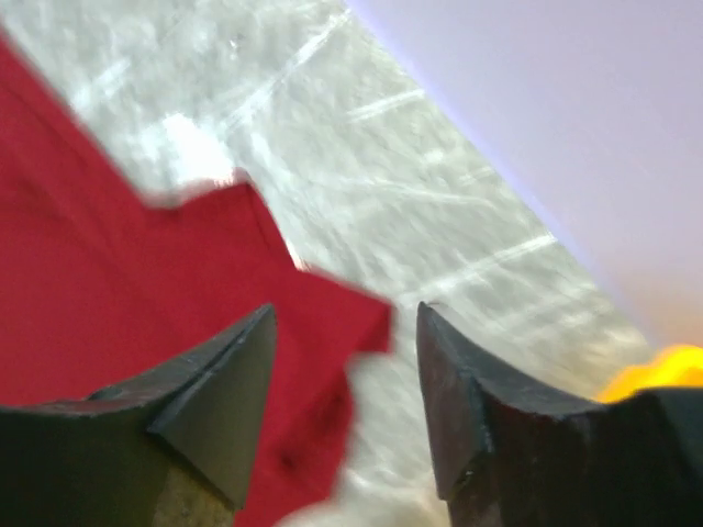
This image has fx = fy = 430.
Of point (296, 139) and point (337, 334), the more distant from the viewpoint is point (296, 139).
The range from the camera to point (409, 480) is 0.291 m.
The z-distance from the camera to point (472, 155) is 0.331 m.
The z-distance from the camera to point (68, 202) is 0.296 m.
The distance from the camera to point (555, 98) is 0.335 m.
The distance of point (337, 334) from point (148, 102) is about 0.234 m.
